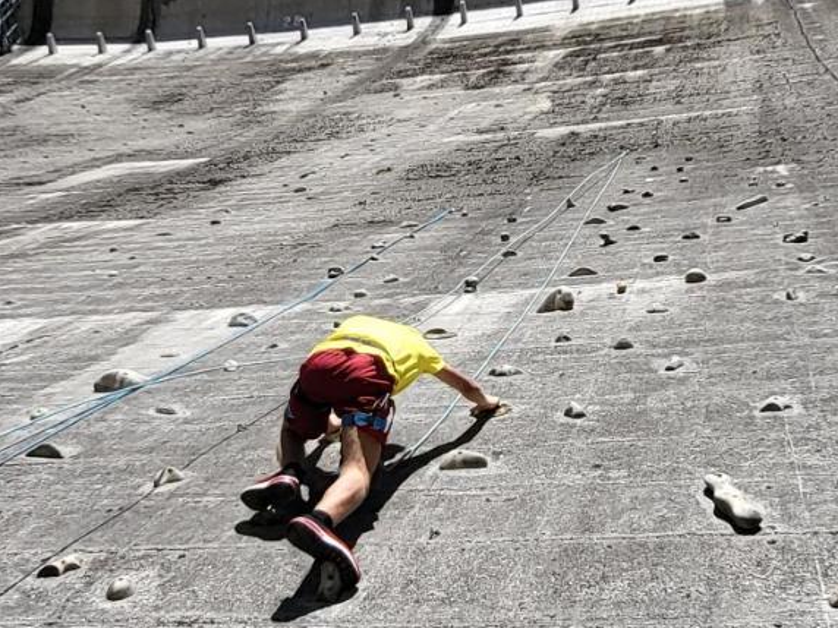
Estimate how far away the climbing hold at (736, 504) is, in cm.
403.1
